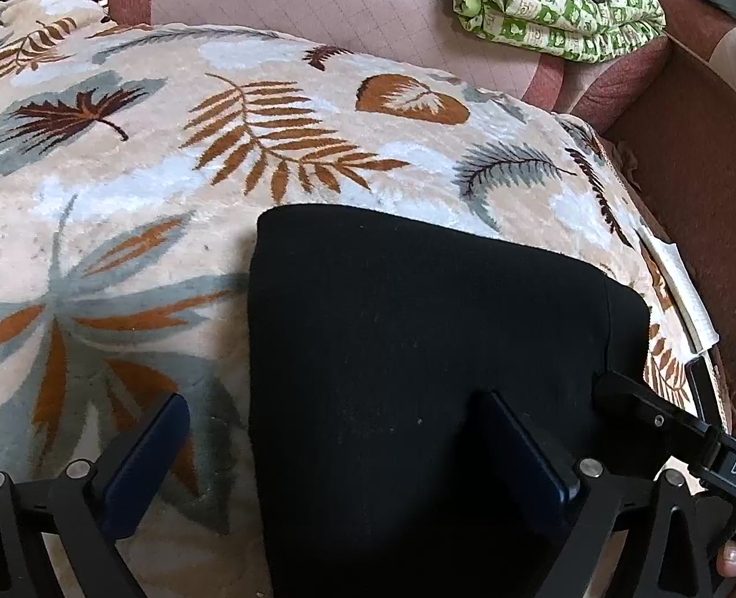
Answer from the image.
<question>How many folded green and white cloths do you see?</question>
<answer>I see one, at the top of the view.</answer>
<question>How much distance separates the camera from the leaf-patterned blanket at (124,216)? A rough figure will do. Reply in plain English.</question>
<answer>140 millimetres or so.</answer>
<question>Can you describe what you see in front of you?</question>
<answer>A black piece of fabric lies on a fuzzy beige blanket with brown, orange and grey leaf designs, and dark gripper jaws are visible along the bottom and right. Behind it are pinkish and reddish-brown upholstered surfaces, with a folded green and white patterned cloth at the top. A white item and part of a dark object are near the right edge.</answer>
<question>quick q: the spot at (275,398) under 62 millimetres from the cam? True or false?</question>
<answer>False</answer>
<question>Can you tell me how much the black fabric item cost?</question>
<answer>I can't tell what it cost just from looking at it.</answer>
